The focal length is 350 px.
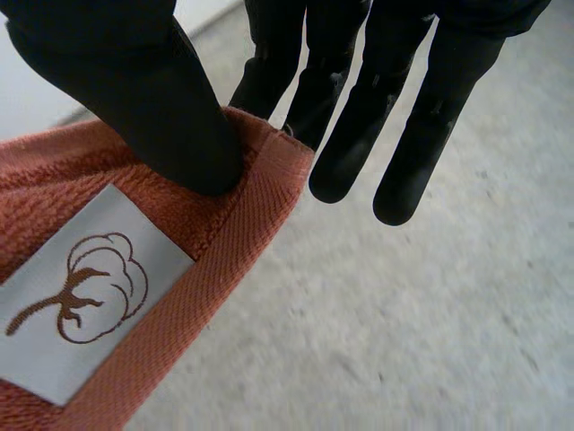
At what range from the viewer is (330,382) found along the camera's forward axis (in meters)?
0.637

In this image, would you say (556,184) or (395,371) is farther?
(556,184)

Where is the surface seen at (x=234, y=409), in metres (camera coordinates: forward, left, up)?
(0.629, 0.088, -0.351)

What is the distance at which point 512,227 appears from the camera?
2.354ft

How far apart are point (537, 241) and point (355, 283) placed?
0.376 metres

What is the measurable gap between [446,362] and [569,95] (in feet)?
2.294

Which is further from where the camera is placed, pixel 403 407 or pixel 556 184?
pixel 556 184

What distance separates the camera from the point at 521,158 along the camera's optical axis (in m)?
0.777

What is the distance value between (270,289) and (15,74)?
79.2cm

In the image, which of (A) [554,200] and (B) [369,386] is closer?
(B) [369,386]

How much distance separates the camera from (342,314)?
2.233 feet

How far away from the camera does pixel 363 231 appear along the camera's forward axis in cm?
74.3

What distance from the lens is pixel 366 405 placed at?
2.030 ft

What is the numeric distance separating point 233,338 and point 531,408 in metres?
0.531

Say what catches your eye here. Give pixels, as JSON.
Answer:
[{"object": "white label", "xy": [81, 297]}, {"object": "towel", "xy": [225, 233]}]

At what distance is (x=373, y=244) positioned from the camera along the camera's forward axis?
2.394 feet

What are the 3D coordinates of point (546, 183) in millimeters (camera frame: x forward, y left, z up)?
(747, -561, 62)

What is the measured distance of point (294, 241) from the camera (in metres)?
0.743
